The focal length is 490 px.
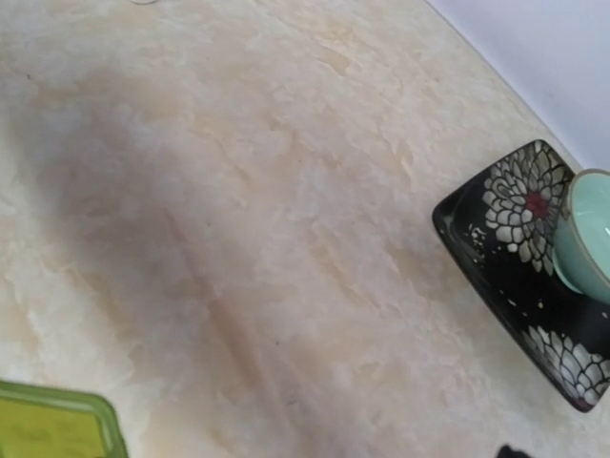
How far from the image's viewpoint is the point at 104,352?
260mm

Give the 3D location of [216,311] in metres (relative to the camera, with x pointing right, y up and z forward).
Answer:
(-0.051, -0.050, 0.293)

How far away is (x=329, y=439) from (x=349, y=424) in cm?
1.6

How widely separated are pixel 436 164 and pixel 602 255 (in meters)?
0.16

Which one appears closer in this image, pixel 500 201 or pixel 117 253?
pixel 117 253

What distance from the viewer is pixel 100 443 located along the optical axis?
236 mm

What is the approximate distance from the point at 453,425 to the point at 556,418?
9.5 cm

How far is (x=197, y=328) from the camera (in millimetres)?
284

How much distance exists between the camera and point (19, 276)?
0.869ft

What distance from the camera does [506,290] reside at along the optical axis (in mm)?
355

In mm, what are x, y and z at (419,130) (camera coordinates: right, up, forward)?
(108, 89, 427)

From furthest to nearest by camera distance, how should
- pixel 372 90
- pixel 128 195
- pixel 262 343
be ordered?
pixel 372 90
pixel 128 195
pixel 262 343

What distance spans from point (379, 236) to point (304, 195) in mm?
63

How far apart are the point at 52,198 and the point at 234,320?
0.465ft

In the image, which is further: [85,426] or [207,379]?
[207,379]

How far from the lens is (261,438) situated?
0.26 m

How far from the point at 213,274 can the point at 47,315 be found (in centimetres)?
10.4

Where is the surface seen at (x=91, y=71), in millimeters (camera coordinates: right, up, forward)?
(-164, 123, 352)

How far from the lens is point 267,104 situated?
38.7 centimetres

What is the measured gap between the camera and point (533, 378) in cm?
33.7

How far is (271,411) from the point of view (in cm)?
27.3

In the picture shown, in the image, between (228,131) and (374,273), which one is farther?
(228,131)

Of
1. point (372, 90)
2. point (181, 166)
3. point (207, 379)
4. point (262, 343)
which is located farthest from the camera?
point (372, 90)
